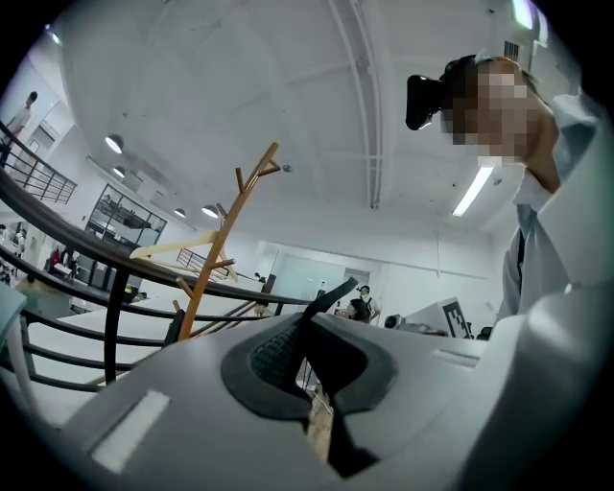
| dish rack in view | no |
